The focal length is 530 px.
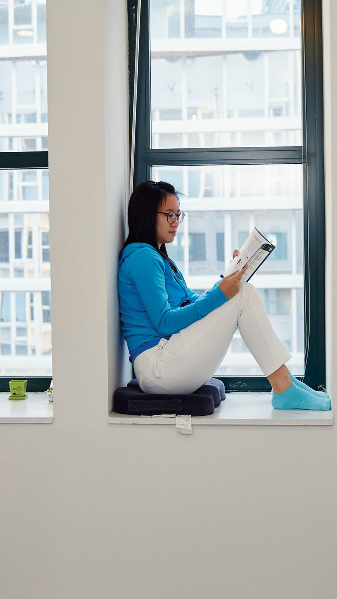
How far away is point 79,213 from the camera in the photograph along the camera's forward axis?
1615 millimetres

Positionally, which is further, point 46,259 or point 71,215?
point 46,259

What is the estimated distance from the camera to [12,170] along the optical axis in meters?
2.10

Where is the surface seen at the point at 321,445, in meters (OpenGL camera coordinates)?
(0.46, -0.44, -1.57)

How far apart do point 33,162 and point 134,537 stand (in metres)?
1.42

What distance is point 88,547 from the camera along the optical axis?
163 centimetres

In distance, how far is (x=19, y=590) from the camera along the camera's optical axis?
5.41 feet

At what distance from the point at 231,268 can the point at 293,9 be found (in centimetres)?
110

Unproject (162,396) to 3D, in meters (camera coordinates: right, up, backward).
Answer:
(-0.02, -0.30, -1.66)

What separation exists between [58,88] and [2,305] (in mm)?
916

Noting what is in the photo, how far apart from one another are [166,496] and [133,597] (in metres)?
0.34

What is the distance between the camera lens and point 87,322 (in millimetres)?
1626

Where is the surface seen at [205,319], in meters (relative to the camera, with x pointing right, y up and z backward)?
(0.12, -0.06, -1.68)

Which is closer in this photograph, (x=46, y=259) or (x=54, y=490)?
(x=54, y=490)

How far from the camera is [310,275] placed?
6.64 ft

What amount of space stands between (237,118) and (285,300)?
2.42ft

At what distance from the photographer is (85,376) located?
1632 mm

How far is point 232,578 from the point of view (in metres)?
1.60

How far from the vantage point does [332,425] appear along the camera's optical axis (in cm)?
158

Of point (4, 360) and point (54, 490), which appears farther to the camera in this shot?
point (4, 360)

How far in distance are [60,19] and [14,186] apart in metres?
0.70
